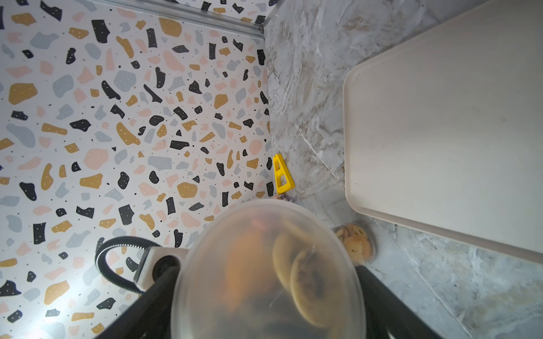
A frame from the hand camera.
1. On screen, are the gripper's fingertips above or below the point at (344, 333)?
Above
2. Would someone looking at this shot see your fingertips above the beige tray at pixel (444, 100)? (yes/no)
No
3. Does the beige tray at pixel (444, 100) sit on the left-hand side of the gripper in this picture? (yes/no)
No
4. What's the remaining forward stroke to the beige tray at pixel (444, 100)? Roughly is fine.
About 0.21 meters
